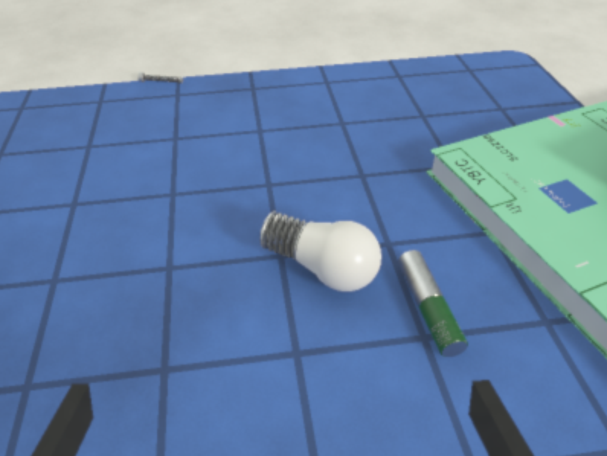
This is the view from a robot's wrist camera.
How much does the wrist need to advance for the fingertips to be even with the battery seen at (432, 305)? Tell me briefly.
Close to 3.0 inches.
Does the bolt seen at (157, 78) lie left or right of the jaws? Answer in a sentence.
I'm going with left.
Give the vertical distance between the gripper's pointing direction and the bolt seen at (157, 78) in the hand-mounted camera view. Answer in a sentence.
It's 1.8 inches up.
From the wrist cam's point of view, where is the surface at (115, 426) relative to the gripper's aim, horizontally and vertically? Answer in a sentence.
2.2 inches left and 1.9 inches down should do it.
